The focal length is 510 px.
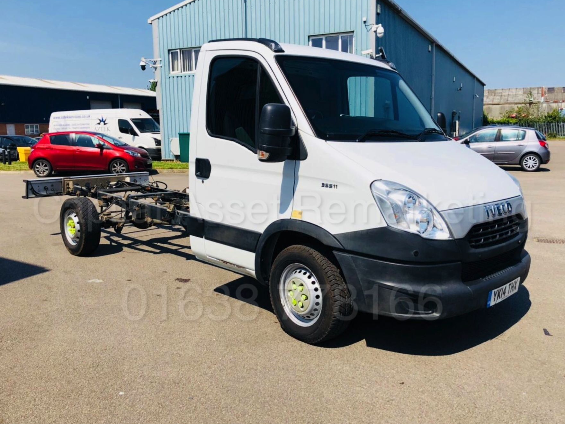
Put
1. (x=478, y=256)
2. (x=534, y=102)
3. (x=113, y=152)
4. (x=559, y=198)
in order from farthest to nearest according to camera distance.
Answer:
1. (x=534, y=102)
2. (x=113, y=152)
3. (x=559, y=198)
4. (x=478, y=256)

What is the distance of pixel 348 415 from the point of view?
323 centimetres

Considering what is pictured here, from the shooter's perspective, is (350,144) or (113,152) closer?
(350,144)

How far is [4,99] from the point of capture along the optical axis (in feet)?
155

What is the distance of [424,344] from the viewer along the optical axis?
4.27 meters

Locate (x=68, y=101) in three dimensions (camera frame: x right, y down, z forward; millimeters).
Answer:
(-21453, -11059, 51454)

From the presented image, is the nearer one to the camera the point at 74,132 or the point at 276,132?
the point at 276,132

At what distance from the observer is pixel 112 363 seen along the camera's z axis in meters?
3.94

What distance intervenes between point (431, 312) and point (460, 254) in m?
0.46

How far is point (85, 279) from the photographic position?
612 centimetres

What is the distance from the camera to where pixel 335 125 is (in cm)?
425

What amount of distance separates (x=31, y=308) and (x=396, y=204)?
378 cm

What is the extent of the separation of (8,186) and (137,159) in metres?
4.46

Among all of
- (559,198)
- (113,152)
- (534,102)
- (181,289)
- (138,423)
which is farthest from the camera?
(534,102)

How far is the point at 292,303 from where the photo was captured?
14.1 ft

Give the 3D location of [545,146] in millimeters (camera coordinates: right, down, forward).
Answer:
(9599, -2396, 18758)

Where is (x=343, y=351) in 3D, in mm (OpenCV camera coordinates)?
(489, 1120, 4140)

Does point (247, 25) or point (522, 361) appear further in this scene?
point (247, 25)

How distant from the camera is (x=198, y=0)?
894 inches

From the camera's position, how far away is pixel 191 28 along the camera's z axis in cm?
2309

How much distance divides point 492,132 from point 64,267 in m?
17.1

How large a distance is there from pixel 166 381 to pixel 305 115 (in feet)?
7.40

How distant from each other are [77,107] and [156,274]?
51.1 metres
